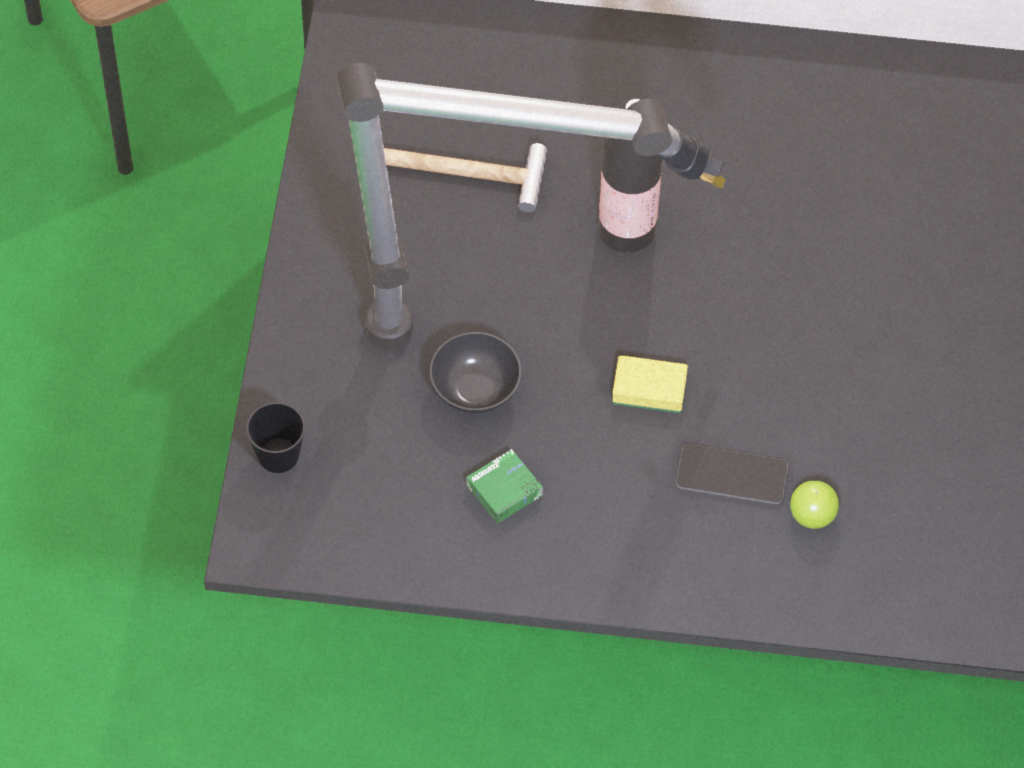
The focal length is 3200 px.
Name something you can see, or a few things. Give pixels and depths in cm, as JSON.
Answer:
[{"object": "bottle", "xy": [628, 195], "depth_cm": 470.7}, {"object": "box", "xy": [504, 486], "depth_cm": 459.4}]

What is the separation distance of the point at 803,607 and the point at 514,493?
0.44 m

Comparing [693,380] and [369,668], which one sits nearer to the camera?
[693,380]

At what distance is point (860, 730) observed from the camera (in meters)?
5.16

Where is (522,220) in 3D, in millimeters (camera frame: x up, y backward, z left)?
(249, -4865, -16)

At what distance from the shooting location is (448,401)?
464.0cm

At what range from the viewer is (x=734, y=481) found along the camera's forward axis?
4625mm

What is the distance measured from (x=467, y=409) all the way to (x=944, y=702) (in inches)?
41.68

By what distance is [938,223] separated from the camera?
15.984 ft

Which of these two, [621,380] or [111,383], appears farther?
[111,383]

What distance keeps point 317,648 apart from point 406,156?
86.1 cm

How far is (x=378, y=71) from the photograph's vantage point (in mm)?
5007

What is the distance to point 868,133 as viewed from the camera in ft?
16.26

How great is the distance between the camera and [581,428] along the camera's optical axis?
4.68 m

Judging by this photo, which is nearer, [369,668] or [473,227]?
[473,227]

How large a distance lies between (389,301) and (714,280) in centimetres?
50.9

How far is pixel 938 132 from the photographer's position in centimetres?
496.0

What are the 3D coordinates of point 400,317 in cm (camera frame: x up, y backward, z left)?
(9.8, -471.3, 16.4)
